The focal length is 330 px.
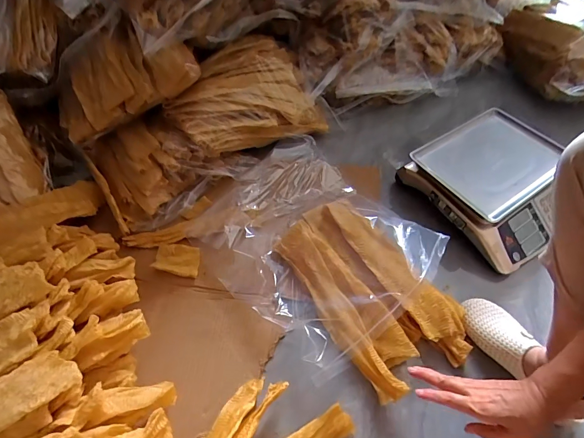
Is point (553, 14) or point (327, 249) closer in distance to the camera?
point (327, 249)

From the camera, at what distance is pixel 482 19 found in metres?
1.07

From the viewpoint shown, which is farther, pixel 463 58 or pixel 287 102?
pixel 463 58

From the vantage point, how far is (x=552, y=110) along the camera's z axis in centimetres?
107.4

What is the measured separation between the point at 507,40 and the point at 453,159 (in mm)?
613

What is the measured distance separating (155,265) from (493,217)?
0.71m

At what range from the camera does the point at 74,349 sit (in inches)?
20.94

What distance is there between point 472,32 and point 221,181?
914mm

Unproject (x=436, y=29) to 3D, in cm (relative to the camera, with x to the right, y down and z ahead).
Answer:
(44.3, -58.4, 102.4)

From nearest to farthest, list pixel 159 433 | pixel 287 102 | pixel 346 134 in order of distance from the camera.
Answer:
pixel 159 433 → pixel 287 102 → pixel 346 134

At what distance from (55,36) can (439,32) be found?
1040mm

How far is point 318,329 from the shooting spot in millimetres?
637

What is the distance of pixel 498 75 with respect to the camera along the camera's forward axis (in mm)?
1097

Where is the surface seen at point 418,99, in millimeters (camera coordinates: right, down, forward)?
(400, -380, 1054)

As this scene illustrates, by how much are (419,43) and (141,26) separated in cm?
78.4

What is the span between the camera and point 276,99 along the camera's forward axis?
34.09 inches

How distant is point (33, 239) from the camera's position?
2.129 feet

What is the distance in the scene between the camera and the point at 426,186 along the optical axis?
0.78 meters

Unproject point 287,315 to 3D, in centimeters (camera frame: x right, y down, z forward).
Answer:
(-0.9, 19.1, 65.8)

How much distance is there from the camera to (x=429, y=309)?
636mm

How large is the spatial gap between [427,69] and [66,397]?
1143 mm

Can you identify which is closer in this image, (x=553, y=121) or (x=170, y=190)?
(x=170, y=190)

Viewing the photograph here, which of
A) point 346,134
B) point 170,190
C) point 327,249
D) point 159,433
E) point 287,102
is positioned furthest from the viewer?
point 346,134
